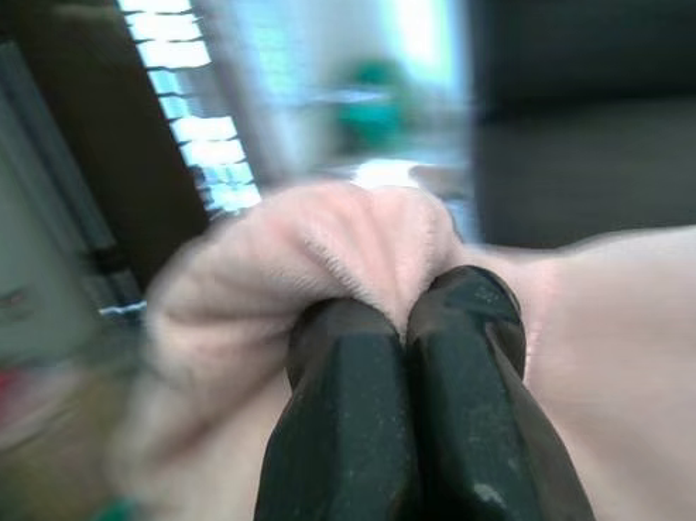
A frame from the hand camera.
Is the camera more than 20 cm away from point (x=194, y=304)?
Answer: No.
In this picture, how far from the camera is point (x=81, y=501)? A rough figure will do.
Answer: Along the camera's viewing axis, point (x=81, y=501) is 92 cm out.
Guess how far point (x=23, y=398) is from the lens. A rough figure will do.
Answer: Looking through the camera, point (x=23, y=398) is about 90 cm away.
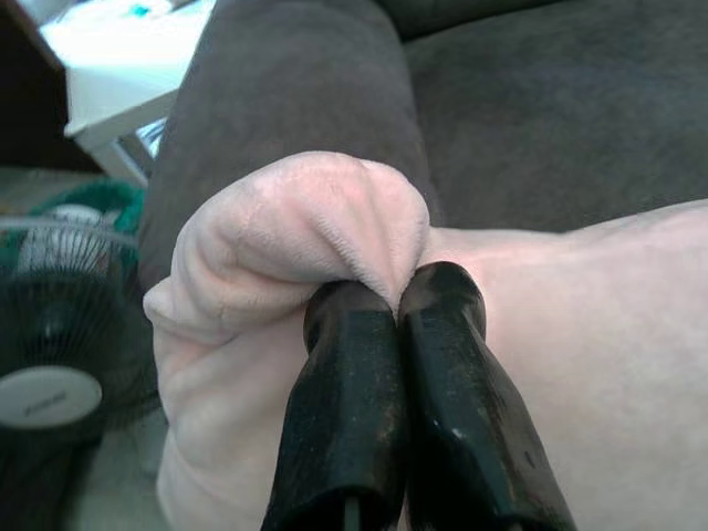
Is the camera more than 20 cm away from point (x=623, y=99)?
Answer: Yes.
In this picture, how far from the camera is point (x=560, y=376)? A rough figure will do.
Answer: Along the camera's viewing axis, point (x=560, y=376) is 11 cm out.
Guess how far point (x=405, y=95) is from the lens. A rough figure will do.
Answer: Looking through the camera, point (x=405, y=95) is about 54 cm away.
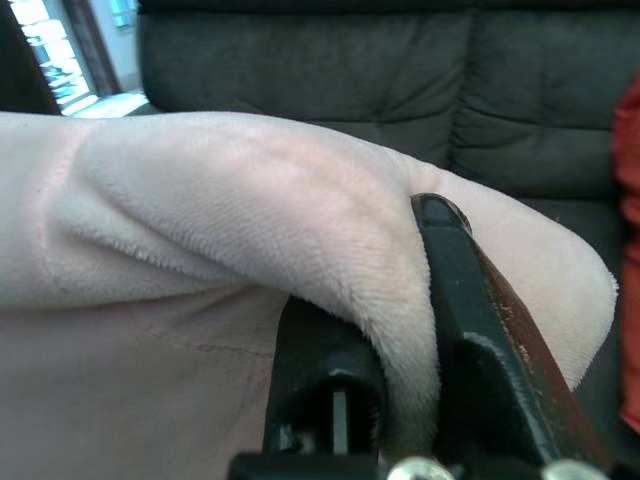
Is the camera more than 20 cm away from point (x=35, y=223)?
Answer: No.
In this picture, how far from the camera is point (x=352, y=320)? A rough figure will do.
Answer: Along the camera's viewing axis, point (x=352, y=320) is 6 cm out.
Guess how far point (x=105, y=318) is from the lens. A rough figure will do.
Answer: Looking through the camera, point (x=105, y=318) is about 9 cm away.
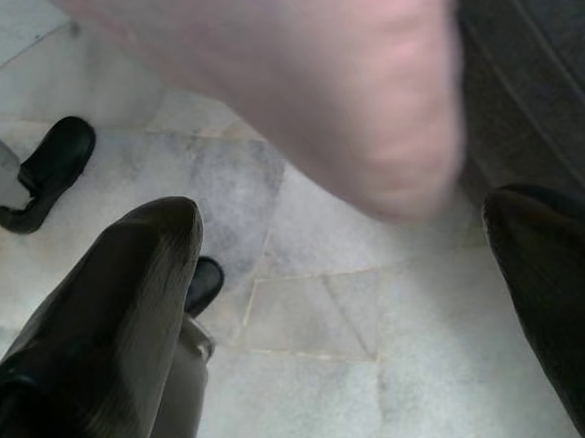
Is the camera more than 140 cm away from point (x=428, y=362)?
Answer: No.
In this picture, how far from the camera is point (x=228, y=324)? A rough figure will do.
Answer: Along the camera's viewing axis, point (x=228, y=324) is 64 cm out.
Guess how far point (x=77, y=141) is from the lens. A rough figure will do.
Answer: Looking through the camera, point (x=77, y=141) is about 61 cm away.
